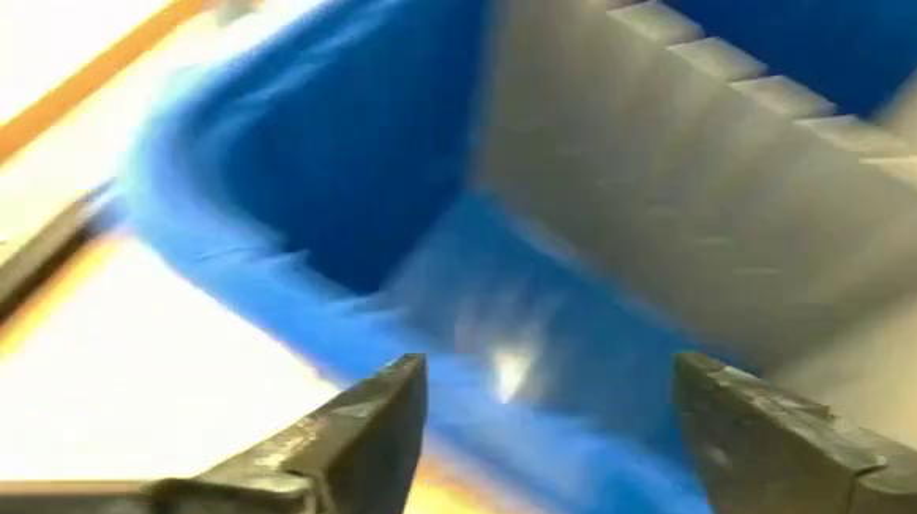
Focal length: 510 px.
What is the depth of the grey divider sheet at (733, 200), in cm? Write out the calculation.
Real size ~ 26.4 cm
Endpoints: (494, 61), (901, 297)
Size in the image = sqrt((901 - 494)**2 + (297 - 61)**2) = 470 px
Depth = focal length * real size / size in the image = 510 * 26.4 / 470 = 28.6 cm
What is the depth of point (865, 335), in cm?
27.5
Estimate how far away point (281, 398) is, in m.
0.310
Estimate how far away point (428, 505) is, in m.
0.295
